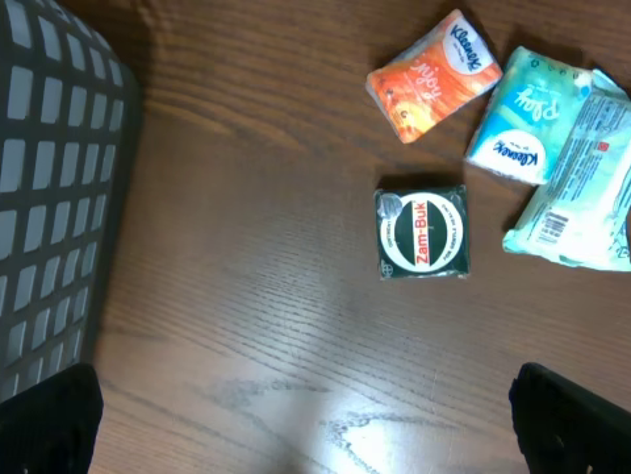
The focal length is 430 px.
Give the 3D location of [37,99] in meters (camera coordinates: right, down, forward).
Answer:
(-0.139, -0.068, 0.207)

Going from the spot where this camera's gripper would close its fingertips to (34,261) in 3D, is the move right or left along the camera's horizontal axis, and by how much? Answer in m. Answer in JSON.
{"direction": "left", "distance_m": 0.158}

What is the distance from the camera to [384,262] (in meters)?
0.30

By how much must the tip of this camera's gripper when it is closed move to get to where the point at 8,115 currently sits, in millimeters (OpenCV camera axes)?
(-137, -90, 95)

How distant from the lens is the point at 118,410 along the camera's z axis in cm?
38.2

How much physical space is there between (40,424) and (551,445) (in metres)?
0.10

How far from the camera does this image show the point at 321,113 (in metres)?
0.32

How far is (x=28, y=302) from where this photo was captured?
0.24m

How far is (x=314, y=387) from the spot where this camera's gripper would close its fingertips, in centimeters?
27.3

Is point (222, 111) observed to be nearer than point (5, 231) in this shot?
No

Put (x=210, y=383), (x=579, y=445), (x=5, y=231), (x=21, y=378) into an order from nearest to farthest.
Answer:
(x=579, y=445)
(x=5, y=231)
(x=21, y=378)
(x=210, y=383)

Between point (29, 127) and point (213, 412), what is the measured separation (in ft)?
0.88

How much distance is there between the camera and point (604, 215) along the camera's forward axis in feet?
0.87

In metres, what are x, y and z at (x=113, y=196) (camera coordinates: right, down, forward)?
(-0.155, -0.031, 0.322)

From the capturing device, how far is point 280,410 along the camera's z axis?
1.179ft

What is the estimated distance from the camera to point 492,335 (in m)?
0.33

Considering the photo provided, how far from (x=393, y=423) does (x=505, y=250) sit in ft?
0.54

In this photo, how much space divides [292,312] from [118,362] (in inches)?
6.61

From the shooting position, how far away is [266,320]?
35.0 cm

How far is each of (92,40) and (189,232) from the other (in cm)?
15.2

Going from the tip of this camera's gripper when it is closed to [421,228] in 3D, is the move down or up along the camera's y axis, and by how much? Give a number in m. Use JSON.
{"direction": "up", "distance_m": 0.040}

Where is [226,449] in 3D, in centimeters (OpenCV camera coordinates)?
(-7.8, 18.7, 37.2)

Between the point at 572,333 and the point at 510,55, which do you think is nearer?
the point at 510,55

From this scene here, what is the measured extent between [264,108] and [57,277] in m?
0.19

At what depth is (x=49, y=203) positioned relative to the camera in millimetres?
238

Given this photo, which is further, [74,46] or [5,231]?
[74,46]

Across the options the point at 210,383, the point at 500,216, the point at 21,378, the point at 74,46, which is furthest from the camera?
the point at 210,383
